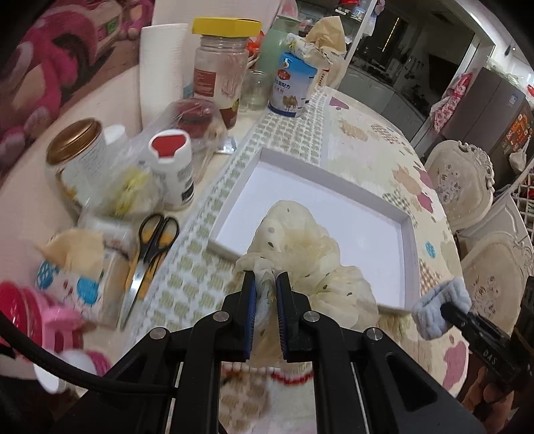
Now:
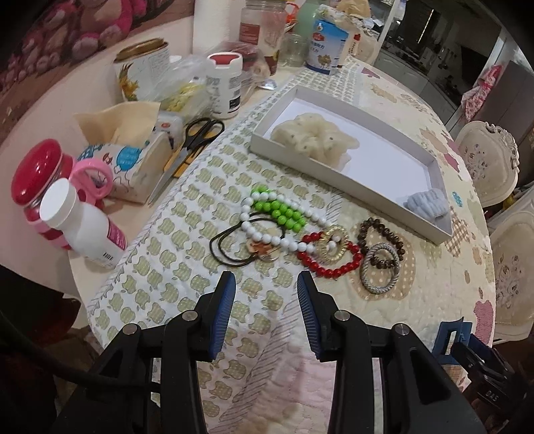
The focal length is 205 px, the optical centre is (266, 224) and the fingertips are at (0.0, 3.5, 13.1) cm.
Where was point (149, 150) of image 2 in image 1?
[106, 281]
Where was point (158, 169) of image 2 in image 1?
[119, 290]
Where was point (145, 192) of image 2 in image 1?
[113, 320]
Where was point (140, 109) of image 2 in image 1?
[83, 239]
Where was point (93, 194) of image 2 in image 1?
[68, 328]
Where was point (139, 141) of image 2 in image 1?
[93, 274]
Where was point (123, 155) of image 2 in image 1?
[82, 286]
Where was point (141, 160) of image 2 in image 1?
[101, 295]
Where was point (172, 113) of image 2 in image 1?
[119, 222]
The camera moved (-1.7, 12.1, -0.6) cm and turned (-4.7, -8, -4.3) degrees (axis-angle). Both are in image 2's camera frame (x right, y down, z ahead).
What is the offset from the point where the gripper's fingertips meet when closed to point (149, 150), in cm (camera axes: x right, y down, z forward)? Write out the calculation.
Match in image 1: (106, 281)
Lens distortion: too large to triangulate
Estimated depth: about 19.9 cm
Right of the camera: about -13.6 cm
Down from the camera: about -8.5 cm
From the fingertips = (right, down, depth) - fingertips = (-13.6, -8.5, 19.9) - (0.0, 3.5, 13.1) = (-13.6, -12.0, 6.8) cm
Between the fingers? no
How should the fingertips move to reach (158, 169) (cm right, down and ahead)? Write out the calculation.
Match in image 1: (119, 290)
Lens distortion: too large to triangulate
Estimated depth: about 22.7 cm
Right of the camera: about -13.7 cm
Down from the camera: about -6.9 cm
From the fingertips = (right, down, depth) - fingertips = (-13.7, -6.9, 22.7) - (0.0, 3.5, 13.1) = (-13.7, -10.4, 9.6) cm
Between the fingers? no
